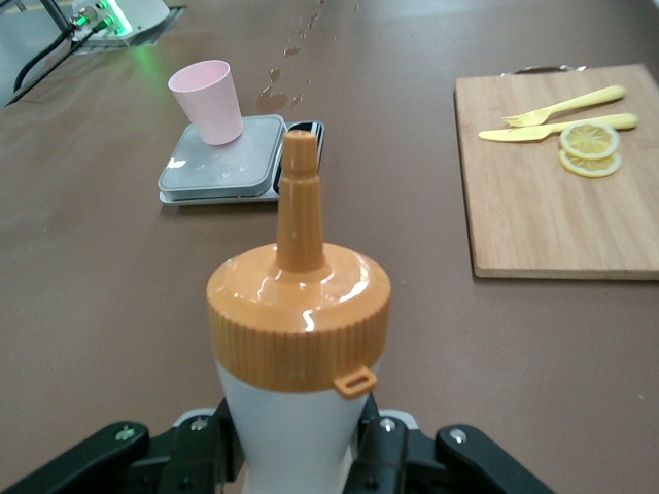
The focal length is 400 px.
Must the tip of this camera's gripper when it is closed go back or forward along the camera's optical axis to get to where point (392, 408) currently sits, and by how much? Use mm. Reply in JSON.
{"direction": "forward", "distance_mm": 164}

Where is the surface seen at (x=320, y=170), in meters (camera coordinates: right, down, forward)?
(-0.015, -0.102, 0.518)

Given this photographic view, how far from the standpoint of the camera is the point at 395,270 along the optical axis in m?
0.41

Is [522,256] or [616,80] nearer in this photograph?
[522,256]

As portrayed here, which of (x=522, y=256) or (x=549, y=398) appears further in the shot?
(x=522, y=256)

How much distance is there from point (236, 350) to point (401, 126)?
50.8 centimetres

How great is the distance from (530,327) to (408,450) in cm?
29.0

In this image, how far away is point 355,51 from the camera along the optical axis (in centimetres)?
69.4

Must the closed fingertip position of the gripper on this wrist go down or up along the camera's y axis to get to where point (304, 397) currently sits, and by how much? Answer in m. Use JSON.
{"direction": "up", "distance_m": 0.024}

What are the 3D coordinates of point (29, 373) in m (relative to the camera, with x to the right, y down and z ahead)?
(-0.308, 0.127, 0.402)

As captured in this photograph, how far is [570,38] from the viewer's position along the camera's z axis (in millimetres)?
612

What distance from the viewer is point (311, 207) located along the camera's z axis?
0.316 ft

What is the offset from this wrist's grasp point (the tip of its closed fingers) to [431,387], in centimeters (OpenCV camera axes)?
(9.4, 5.6, 16.9)

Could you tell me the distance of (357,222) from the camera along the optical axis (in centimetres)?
45.4

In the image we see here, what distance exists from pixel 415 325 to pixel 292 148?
0.30 m

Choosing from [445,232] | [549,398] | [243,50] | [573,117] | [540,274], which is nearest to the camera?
[549,398]

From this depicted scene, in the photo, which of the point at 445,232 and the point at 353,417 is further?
the point at 445,232

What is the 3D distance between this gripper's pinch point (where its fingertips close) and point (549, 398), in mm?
243

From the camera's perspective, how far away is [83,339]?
0.42 metres

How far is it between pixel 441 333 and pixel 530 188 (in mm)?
192

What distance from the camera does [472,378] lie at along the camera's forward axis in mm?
332

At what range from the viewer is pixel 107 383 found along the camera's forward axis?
15.03 inches

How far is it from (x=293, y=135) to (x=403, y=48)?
2.220 ft

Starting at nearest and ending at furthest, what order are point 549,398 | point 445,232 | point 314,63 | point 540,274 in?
point 549,398 < point 540,274 < point 445,232 < point 314,63

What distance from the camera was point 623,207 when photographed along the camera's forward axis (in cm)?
39.1

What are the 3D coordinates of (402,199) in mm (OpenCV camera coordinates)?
(81, -58, 466)

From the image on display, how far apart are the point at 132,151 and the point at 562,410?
640 mm
